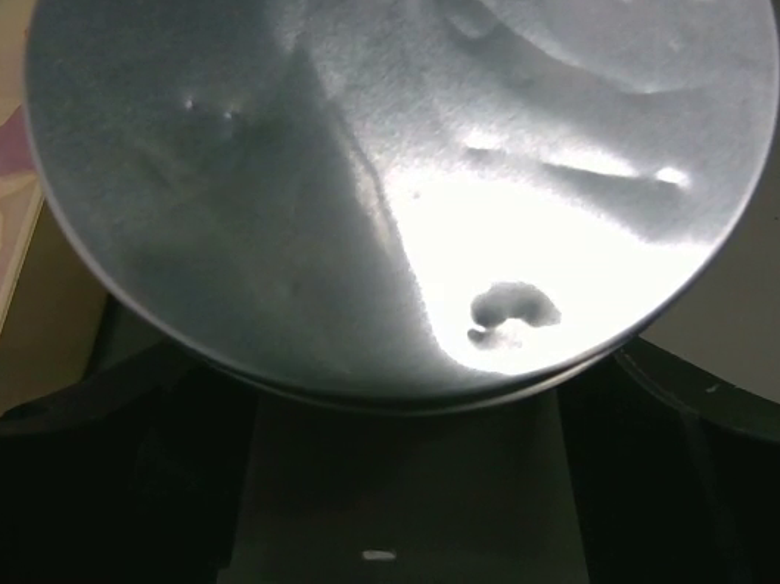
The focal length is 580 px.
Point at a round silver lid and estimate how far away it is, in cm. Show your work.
Position in the image: (394, 137)
Edge pixels: (34, 140), (770, 140)
Size in the image = 770 - 34 = 736 px
Real size ≈ 7.8 cm
Distance = focal length * real size / size in the image = 580 * 7.8 / 736 = 6.1 cm
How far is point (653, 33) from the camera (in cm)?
6.3
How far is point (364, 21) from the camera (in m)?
0.064
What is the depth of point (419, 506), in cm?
13.8
